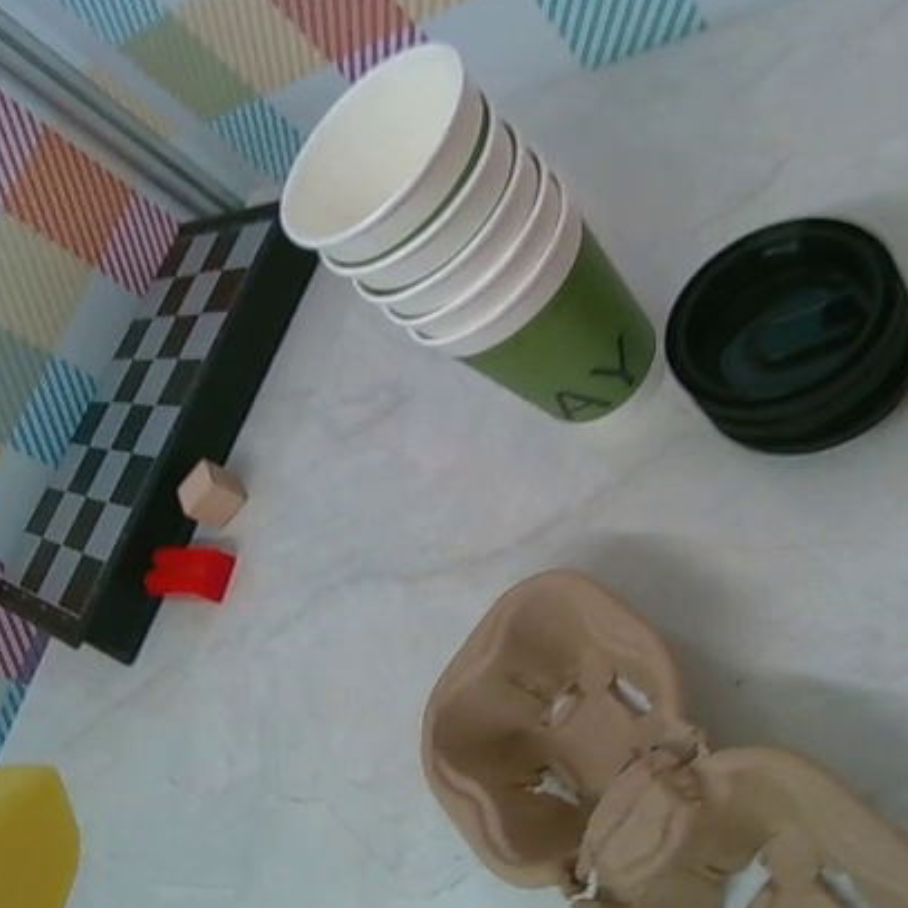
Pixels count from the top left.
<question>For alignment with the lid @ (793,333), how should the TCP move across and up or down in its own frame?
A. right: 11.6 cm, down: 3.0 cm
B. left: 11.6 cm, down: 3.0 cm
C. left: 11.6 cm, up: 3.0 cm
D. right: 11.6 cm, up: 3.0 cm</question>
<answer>A</answer>
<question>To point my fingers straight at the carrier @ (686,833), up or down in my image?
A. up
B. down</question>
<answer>B</answer>
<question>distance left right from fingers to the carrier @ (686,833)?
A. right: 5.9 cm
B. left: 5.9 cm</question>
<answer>A</answer>
